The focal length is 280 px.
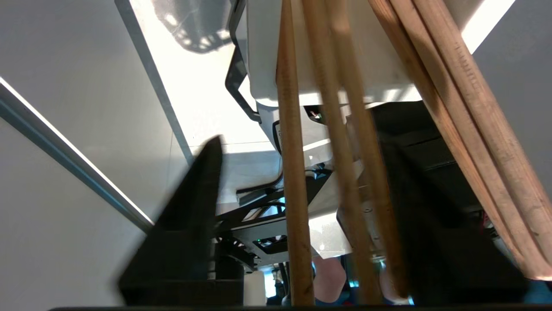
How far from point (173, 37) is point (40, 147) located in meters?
0.459

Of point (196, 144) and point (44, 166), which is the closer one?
point (44, 166)

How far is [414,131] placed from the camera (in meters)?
0.364

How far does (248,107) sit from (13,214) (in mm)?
437

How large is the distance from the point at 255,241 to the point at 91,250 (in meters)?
0.240

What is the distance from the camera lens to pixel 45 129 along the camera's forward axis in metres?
0.343

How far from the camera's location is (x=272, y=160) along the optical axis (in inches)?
49.17

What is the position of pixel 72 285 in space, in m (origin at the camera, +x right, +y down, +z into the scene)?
(-0.261, 0.162, 0.358)

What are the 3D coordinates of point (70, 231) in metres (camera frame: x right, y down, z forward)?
(-0.271, 0.095, 0.367)

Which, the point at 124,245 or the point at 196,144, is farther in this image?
the point at 196,144

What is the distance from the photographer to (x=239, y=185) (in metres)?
1.415

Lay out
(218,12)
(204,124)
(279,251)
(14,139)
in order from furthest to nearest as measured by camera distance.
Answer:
(204,124) > (218,12) > (279,251) > (14,139)

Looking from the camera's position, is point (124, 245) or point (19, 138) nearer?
point (19, 138)

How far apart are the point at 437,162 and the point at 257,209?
0.232 metres

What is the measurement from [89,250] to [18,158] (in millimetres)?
165

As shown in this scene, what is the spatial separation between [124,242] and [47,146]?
0.229 metres

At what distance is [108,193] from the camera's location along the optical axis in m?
0.470

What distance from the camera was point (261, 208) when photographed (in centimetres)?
39.1

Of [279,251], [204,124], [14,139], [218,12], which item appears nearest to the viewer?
[14,139]

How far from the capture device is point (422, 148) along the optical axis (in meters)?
0.340

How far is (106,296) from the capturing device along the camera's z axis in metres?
0.428

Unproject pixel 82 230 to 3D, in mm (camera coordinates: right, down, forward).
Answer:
(-272, 99, 392)

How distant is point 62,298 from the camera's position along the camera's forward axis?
1.114ft
